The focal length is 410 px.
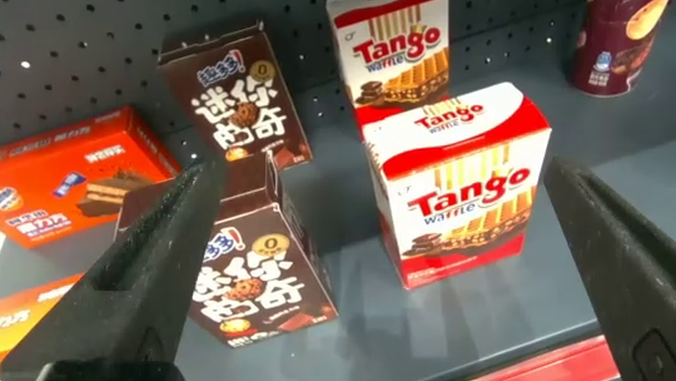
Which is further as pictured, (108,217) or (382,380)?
(108,217)

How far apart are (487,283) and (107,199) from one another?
37.5cm

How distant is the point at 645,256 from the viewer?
81 mm

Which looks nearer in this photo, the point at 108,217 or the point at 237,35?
the point at 237,35

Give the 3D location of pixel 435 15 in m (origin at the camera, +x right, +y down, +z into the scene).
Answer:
(0.085, -0.151, 0.351)

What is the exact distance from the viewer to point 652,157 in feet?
1.17

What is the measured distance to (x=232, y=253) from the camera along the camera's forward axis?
226 millimetres

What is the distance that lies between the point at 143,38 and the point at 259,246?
0.807 feet

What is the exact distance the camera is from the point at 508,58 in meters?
0.46

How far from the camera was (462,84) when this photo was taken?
0.47m

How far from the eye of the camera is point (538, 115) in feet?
0.75

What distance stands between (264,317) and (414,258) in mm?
115

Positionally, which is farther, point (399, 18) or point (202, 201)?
point (399, 18)

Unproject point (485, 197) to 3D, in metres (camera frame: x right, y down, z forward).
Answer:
(0.093, 0.004, 0.254)

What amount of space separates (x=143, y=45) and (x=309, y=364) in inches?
11.95

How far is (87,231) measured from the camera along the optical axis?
45.6 cm

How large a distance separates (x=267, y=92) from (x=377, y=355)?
0.784 ft

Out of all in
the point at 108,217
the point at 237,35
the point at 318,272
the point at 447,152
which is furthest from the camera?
the point at 108,217

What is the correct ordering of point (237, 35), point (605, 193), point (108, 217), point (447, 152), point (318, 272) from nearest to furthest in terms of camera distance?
point (605, 193)
point (447, 152)
point (318, 272)
point (237, 35)
point (108, 217)

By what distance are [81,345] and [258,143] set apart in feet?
1.15

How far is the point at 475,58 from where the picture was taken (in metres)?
0.45

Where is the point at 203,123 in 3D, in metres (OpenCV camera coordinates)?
(-0.122, -0.061, 0.379)

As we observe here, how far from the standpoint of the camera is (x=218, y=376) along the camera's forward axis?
1.035 feet
